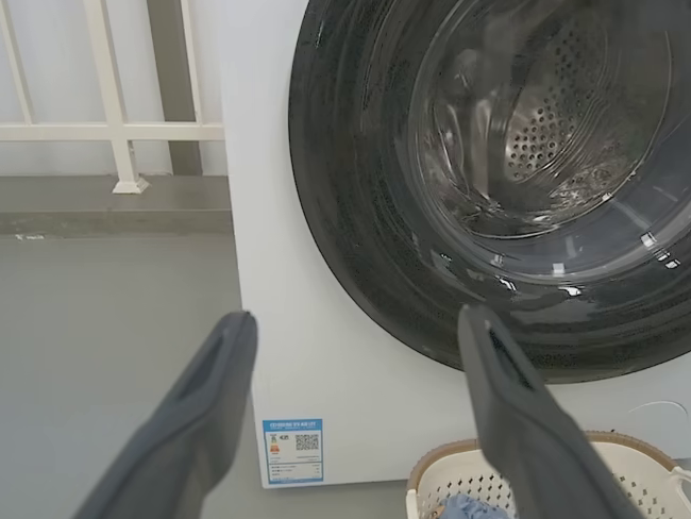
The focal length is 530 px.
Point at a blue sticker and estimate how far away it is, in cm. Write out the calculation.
Position in the image: (291, 436)
Opposite edges: (265, 451), (322, 451)
Apparent size = 322 - 265 = 57 px
Actual size ≈ 6.2 cm
Depth = focal length · actual size / apparent size = 530 · 6.2 / 57 = 57.6 cm
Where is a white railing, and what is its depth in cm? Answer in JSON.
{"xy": [116, 130], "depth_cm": 113.4}
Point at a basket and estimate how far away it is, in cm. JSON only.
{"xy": [452, 473], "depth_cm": 53.8}
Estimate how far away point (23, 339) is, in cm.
86.7
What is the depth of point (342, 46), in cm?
36.6
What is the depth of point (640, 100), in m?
0.472
